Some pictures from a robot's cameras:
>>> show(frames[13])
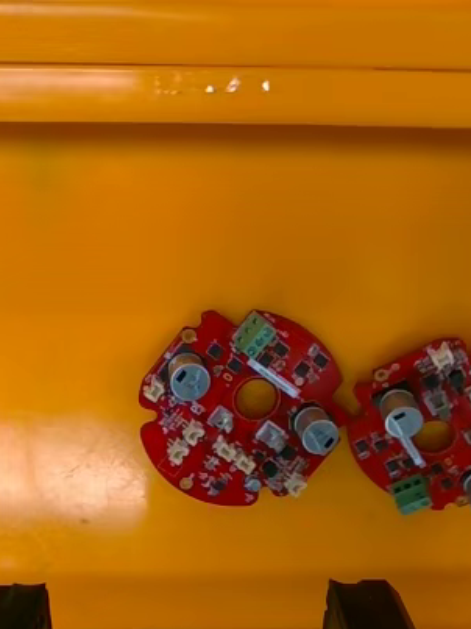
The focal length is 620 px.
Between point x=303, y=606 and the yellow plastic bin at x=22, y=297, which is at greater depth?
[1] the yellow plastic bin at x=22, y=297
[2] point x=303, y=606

2

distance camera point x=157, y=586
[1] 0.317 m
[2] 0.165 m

1

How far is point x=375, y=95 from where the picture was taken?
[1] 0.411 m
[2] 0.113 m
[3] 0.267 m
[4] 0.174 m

4

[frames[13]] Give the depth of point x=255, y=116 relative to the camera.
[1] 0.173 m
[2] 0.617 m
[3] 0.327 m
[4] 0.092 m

1

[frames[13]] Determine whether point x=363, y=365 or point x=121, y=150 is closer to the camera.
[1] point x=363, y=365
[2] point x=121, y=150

2

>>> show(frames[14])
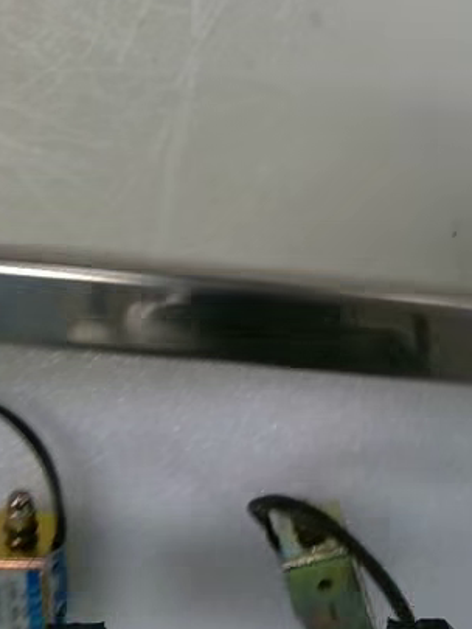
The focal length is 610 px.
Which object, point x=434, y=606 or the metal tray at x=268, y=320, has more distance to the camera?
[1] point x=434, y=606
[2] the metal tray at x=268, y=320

1

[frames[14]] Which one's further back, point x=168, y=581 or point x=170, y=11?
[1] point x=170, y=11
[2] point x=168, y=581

2

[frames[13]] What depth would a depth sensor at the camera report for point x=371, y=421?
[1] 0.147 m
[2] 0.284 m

2

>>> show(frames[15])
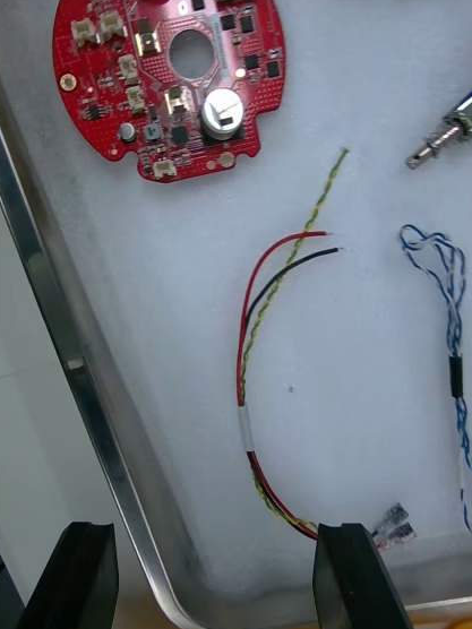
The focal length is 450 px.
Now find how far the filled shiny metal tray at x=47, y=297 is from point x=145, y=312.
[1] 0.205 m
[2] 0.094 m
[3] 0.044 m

3

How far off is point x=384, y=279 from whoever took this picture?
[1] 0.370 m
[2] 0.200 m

2

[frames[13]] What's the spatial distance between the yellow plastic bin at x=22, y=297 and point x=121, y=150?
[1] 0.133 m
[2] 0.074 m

2

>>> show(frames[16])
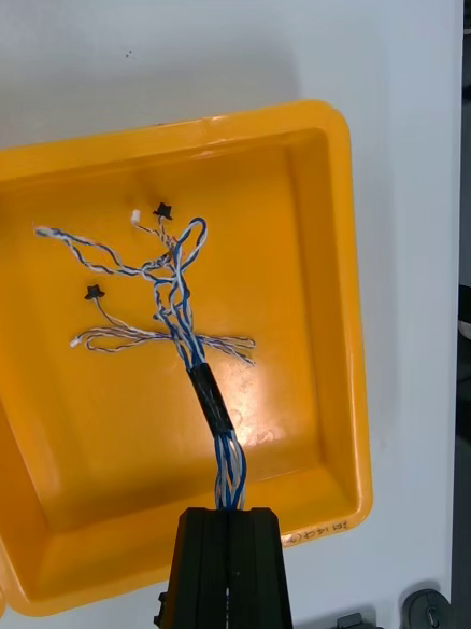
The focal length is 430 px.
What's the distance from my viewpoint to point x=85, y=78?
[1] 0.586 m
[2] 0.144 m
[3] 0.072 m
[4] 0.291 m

4

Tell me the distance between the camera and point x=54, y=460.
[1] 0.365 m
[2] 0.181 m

1

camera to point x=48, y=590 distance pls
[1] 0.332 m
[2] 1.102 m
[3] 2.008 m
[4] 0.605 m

1

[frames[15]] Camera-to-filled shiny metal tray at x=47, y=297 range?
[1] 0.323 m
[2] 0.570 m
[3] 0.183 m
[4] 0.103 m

3

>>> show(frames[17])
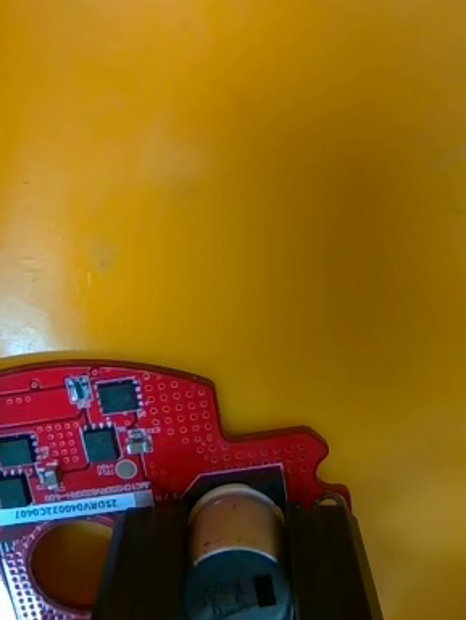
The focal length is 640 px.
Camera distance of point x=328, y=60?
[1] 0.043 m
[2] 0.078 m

2

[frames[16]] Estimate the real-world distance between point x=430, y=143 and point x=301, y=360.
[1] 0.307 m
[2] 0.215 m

2

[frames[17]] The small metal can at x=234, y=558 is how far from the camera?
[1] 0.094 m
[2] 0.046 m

1

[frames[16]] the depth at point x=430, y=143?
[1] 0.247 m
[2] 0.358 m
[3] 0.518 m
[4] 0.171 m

2

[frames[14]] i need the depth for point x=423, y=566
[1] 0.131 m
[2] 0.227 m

1

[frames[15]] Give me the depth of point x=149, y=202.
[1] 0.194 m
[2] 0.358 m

1

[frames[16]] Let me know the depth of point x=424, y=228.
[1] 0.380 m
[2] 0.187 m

1

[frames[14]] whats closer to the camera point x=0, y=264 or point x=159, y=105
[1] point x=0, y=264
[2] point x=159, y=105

1

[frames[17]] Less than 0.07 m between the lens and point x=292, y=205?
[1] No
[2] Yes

1

